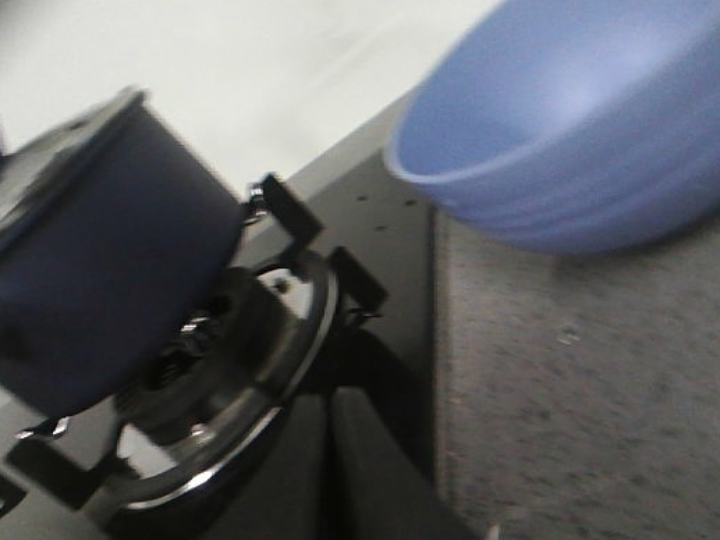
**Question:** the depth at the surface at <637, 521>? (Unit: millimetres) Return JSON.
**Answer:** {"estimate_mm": 180}

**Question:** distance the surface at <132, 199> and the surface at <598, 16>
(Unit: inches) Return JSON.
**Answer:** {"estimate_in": 8.5}

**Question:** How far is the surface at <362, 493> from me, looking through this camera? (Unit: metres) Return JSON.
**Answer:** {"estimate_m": 0.082}

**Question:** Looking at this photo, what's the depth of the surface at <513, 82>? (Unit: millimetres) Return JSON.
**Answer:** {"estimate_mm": 311}

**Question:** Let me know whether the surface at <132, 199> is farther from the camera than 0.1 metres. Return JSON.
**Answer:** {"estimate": true}

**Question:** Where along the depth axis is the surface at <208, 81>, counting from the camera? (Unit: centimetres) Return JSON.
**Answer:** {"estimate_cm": 59.5}

